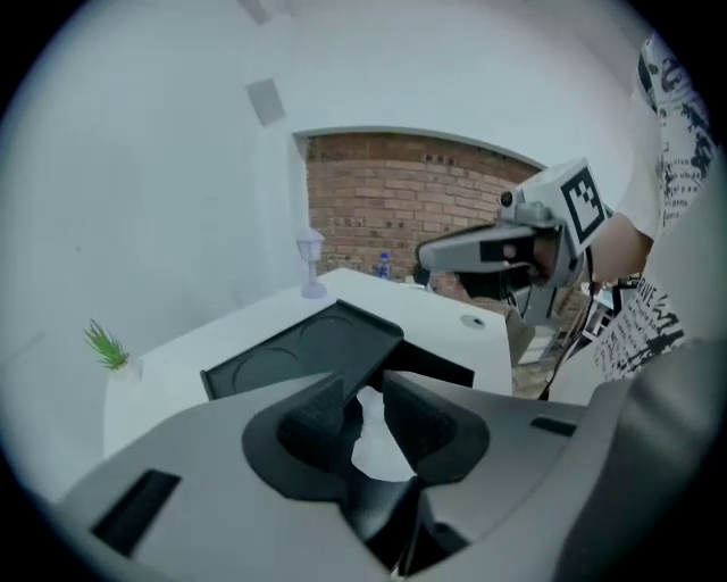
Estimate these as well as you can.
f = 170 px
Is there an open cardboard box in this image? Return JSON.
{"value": false}
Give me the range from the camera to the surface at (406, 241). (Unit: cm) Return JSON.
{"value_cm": 122.3}
